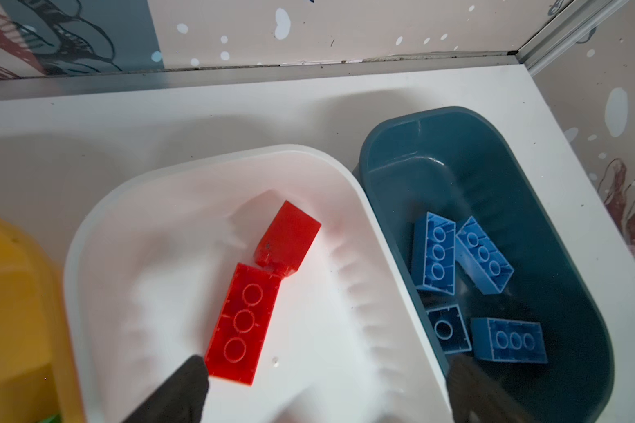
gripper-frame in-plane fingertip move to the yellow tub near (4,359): left 7 inches; down 2 inches
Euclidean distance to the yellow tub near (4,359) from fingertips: 7 inches
